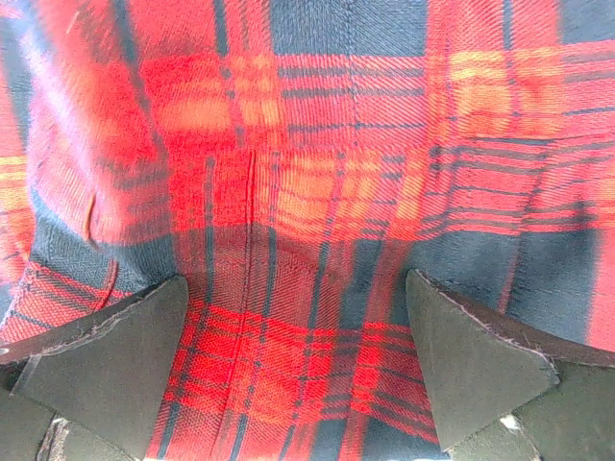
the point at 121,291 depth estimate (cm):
14
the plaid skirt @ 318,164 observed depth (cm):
14
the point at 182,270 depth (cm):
15
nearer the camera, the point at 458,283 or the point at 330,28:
point at 330,28
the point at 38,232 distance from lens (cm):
14
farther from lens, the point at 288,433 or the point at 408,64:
point at 288,433
